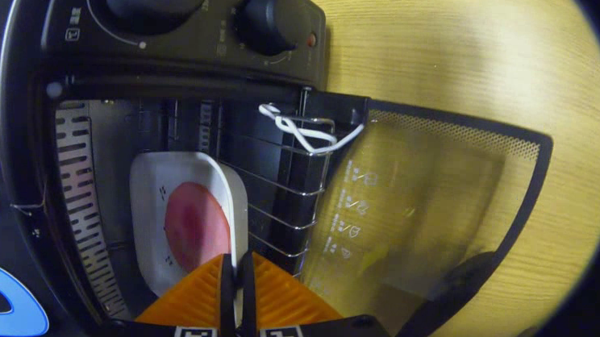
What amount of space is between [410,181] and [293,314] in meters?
0.12

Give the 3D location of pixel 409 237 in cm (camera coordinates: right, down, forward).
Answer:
(7.6, 5.4, 15.9)

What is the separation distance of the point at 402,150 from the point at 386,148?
0.035ft

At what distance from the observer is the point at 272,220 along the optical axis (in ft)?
0.57

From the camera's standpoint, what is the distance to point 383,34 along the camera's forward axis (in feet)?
0.50

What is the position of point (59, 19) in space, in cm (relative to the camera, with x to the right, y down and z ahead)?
(-7.4, -5.5, 4.1)

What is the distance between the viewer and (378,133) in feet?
0.54

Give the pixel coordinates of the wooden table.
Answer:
[443, 12]

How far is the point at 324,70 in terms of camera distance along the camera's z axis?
0.17 metres

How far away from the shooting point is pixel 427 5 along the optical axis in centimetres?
13.2

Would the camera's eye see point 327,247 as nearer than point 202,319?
No

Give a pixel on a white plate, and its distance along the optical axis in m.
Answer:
(157, 198), 0.194 m

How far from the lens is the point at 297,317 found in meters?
0.08

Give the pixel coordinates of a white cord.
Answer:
[306, 137]

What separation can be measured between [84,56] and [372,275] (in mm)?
217

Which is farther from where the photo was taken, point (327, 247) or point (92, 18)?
point (327, 247)

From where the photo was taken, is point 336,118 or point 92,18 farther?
point 336,118

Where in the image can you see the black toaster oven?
(170, 21)

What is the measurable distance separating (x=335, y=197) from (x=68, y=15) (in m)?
0.19

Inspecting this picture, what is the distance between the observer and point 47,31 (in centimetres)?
4.0

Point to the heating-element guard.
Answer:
(85, 206)

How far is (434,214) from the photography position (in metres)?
0.15

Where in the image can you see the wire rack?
[279,189]
